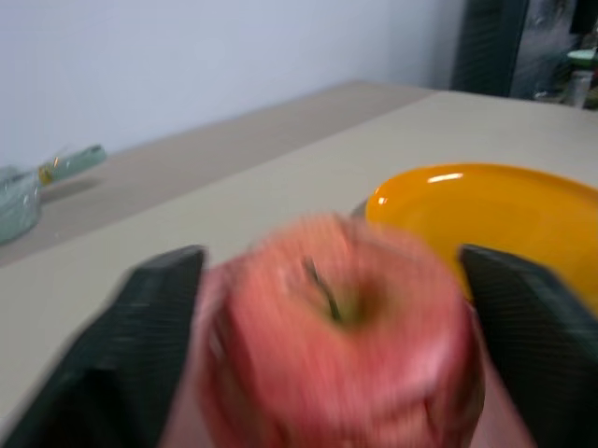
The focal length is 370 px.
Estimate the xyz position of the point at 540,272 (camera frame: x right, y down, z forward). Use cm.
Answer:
(4.8, 0.9, 7.3)

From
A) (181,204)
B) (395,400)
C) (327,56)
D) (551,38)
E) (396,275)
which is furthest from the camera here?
(551,38)

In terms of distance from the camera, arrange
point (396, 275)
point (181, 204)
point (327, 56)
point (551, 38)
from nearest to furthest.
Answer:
point (396, 275) → point (181, 204) → point (327, 56) → point (551, 38)

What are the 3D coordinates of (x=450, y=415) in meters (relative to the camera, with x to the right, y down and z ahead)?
(0.028, 0.035, 0.067)

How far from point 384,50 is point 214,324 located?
948 mm

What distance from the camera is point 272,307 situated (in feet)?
0.26

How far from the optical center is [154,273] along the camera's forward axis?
7.6cm

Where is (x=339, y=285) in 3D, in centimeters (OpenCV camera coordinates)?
(1.0, 1.4, 8.9)

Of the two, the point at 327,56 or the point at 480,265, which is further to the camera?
the point at 327,56

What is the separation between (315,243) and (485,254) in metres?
0.04

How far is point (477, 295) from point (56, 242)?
35.5 cm

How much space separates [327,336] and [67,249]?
0.32 m

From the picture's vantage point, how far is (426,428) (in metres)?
0.07

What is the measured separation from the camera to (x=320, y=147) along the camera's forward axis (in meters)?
0.49

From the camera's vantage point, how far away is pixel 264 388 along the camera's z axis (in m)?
0.07

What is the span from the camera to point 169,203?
37.8 centimetres

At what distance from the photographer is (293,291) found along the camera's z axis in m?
0.09

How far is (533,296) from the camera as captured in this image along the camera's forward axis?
0.07m

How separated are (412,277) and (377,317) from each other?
1.5cm

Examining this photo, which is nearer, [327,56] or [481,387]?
[481,387]

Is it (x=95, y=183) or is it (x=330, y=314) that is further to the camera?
(x=95, y=183)

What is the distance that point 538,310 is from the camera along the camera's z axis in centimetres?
6.6
